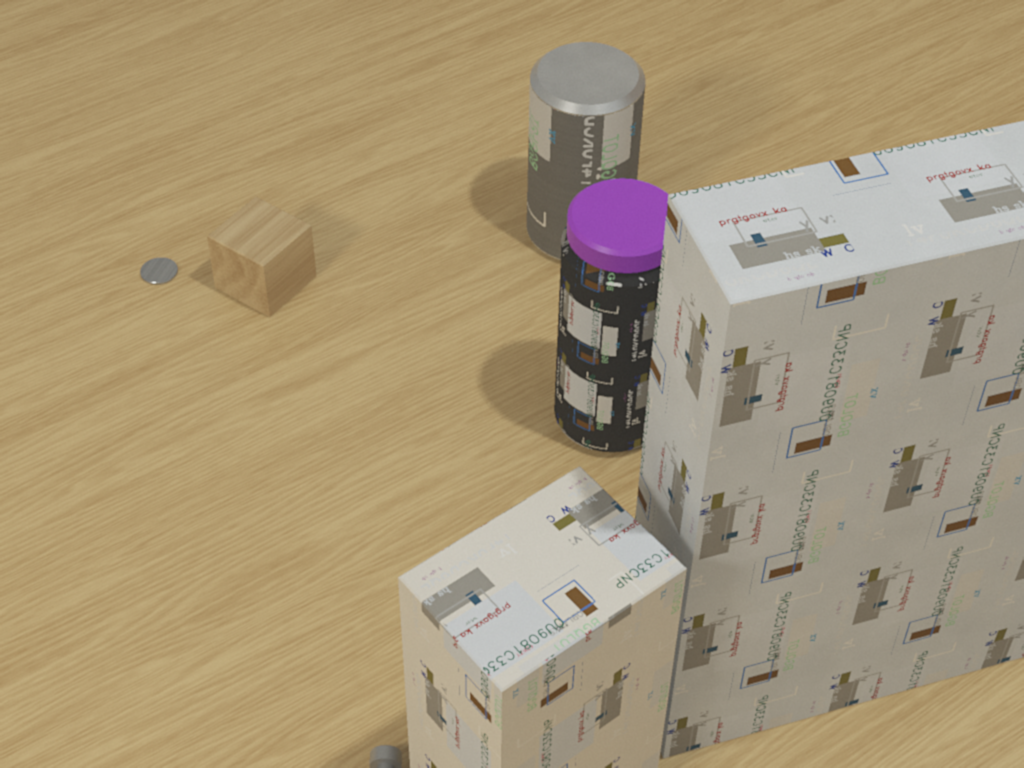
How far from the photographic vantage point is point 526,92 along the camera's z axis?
1164mm

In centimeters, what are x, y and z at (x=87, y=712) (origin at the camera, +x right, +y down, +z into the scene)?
(-20.6, 15.9, 83.7)

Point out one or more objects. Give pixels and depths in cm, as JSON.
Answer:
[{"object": "coin", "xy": [159, 271], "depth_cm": 104.1}]

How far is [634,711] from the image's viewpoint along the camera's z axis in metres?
0.739

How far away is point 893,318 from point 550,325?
1.325ft

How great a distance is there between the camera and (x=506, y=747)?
26.68 inches

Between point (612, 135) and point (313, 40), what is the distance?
1.025ft

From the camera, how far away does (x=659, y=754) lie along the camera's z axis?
790 millimetres

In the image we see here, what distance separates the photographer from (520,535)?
693mm

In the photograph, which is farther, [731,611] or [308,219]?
[308,219]

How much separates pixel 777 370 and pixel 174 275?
0.510m

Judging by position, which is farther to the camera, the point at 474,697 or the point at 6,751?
the point at 6,751

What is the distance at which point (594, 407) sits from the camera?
0.919 meters

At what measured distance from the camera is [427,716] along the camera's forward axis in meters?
0.732

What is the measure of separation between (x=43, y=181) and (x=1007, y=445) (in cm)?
65.1

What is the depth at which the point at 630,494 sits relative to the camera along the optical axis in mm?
932

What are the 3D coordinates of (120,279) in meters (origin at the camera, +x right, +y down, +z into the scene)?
(-0.236, -0.063, 1.039)

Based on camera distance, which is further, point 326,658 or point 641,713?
point 326,658
